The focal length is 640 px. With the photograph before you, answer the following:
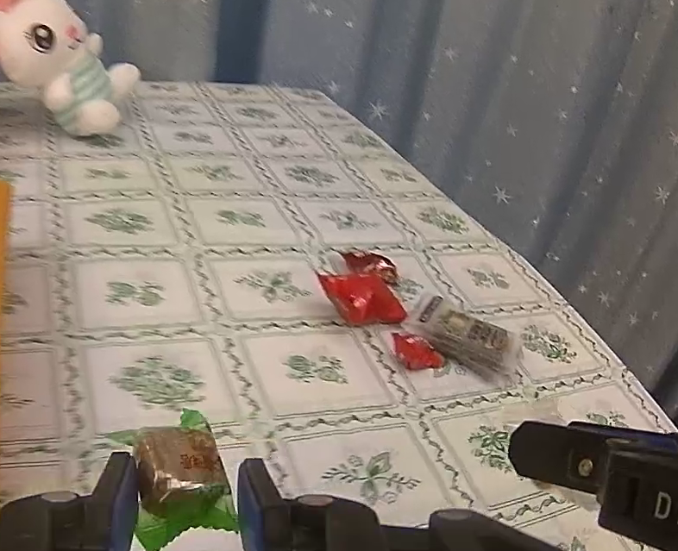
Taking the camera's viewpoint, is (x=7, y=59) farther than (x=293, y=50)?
No

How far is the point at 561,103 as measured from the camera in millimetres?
954

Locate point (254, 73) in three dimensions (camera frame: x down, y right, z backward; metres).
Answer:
(-0.298, -0.116, -0.914)

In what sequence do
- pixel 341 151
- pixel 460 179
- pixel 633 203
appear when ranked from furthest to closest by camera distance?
pixel 633 203
pixel 460 179
pixel 341 151

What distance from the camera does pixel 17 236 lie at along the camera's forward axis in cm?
43.0

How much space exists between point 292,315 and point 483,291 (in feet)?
0.591

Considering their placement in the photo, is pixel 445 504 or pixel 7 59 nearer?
pixel 445 504

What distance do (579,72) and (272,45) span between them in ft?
1.556

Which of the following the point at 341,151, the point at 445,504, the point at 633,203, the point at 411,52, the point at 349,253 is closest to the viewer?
the point at 445,504

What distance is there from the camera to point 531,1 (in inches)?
35.27

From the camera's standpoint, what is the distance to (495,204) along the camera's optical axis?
106.8 centimetres

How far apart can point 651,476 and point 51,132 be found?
2.037 ft

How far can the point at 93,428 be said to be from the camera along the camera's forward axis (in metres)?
0.314

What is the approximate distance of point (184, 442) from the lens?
0.491 ft

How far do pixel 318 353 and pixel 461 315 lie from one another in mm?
112

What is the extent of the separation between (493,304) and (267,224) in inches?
7.78

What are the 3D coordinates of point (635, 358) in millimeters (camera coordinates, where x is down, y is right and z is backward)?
(169, 671, -1322)

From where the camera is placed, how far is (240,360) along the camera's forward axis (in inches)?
15.35

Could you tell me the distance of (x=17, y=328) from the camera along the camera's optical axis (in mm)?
359

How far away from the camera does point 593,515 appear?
13.86 inches

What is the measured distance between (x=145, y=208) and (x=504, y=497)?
35.0cm

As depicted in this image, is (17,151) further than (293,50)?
No

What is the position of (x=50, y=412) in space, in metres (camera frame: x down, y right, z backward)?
(0.074, -0.153, -0.314)
